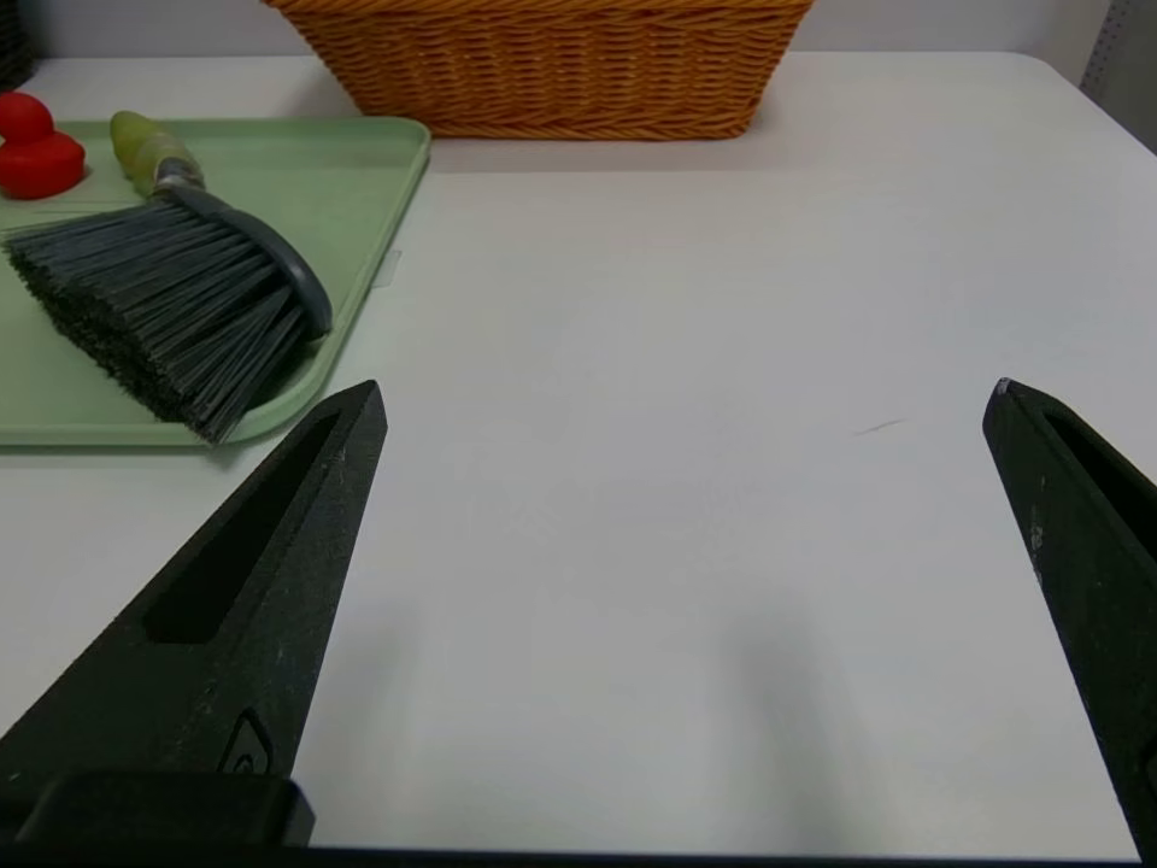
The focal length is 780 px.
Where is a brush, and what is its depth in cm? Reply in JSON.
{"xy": [169, 303], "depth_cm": 24.4}
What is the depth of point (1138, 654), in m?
0.080
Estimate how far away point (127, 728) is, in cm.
6.3
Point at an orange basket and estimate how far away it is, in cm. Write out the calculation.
Pixel: (547, 65)
Endpoints: (330, 70), (774, 70)
Size in the image = 774 - 330 = 444 px
Real size ≈ 24.0 cm
Depth = focal length · real size / size in the image = 780 · 24.0 / 444 = 42.2 cm
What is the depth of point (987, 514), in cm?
24.3
